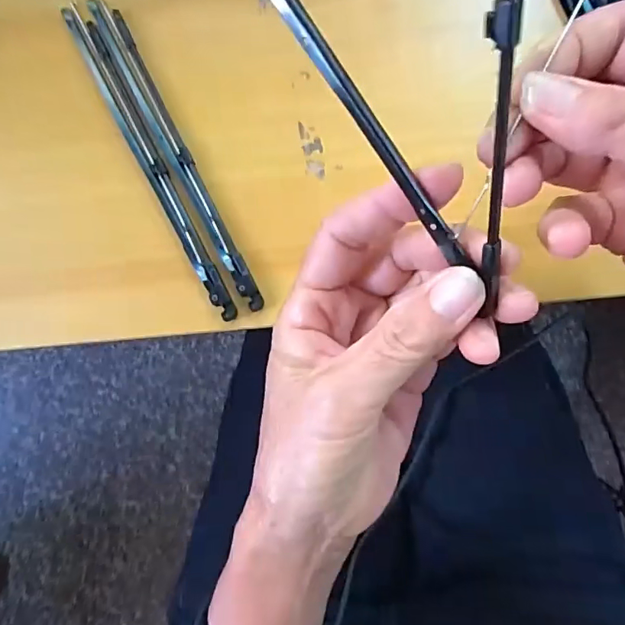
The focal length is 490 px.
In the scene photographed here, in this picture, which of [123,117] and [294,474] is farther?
[123,117]

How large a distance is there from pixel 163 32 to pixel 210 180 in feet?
0.290

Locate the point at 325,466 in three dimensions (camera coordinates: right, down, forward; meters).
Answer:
(0.004, 0.053, 0.167)

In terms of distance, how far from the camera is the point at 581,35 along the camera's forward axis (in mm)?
151

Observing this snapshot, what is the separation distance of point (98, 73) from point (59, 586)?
79.3 centimetres

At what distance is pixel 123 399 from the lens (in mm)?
775

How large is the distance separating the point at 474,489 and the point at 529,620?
0.082 meters

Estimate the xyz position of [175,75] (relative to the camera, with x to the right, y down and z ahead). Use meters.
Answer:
(-0.072, -0.124, 0.253)

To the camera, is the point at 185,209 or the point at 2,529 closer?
the point at 185,209

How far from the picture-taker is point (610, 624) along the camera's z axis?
1.038 feet

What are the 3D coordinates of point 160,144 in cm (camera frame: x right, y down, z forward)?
(-7.8, -8.6, 24.7)

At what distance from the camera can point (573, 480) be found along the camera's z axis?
0.352m

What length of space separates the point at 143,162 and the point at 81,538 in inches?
28.37

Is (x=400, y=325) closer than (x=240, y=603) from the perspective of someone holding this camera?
Yes

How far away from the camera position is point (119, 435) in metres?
0.774

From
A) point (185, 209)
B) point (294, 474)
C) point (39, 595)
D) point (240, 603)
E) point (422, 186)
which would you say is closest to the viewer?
point (422, 186)

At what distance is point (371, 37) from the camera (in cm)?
25.0

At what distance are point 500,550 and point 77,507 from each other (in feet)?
2.224

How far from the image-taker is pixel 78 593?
29.59 inches

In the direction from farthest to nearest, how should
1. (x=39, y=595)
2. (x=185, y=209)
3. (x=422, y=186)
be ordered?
1. (x=39, y=595)
2. (x=185, y=209)
3. (x=422, y=186)

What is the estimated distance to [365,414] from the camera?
161 mm

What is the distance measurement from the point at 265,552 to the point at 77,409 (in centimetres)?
70.0

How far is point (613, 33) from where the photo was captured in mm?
150
